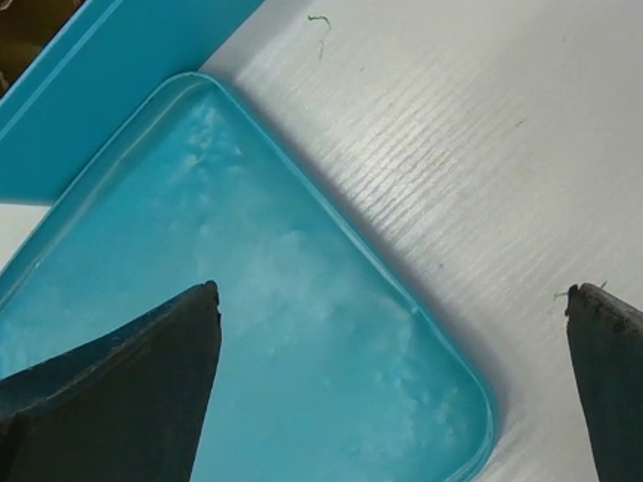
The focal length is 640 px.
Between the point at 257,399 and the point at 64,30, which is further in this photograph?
the point at 257,399

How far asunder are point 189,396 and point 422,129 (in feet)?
0.422

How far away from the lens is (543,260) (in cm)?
20.1

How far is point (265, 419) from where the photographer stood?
24.2 cm

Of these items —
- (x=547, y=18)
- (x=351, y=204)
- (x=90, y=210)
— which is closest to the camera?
(x=547, y=18)

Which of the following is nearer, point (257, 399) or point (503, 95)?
point (503, 95)

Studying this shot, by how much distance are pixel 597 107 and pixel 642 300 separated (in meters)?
0.063

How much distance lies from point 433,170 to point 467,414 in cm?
8.3

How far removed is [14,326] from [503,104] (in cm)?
23.1

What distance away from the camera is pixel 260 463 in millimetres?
242

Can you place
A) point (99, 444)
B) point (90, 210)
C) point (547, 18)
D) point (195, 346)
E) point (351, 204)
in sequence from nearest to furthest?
point (99, 444), point (195, 346), point (547, 18), point (351, 204), point (90, 210)

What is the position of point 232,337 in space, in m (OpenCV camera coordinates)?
(-0.033, 0.037, 0.249)

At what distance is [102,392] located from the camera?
0.094m

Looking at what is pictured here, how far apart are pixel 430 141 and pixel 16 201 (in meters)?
0.167

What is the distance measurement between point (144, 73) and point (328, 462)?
15.7cm

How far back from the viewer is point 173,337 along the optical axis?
0.396 feet

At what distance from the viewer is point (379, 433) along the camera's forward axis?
0.222m

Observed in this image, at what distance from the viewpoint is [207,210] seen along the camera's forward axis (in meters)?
0.255

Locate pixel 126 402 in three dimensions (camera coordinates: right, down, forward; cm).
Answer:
(-2.9, 2.4, 10.1)

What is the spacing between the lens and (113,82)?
23.9cm

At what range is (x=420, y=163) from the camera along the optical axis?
0.220m

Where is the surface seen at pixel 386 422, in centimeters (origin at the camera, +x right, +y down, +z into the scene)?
(2.3, 6.2, 22.1)
